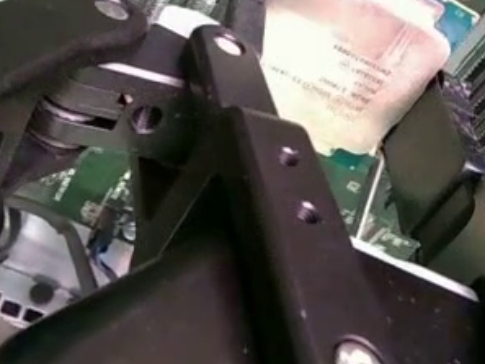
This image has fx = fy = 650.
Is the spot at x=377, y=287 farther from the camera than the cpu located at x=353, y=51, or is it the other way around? The cpu located at x=353, y=51, it's more distant.
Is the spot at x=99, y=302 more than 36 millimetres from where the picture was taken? Yep
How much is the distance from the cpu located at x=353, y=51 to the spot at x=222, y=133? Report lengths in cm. Around 6.1 centimetres, point to point.
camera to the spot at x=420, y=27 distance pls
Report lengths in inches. I'd estimate 5.3 inches.
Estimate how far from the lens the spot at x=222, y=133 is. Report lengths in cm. Roughly 9.0 centimetres.
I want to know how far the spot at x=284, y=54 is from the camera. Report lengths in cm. 14.1 centimetres from the camera.
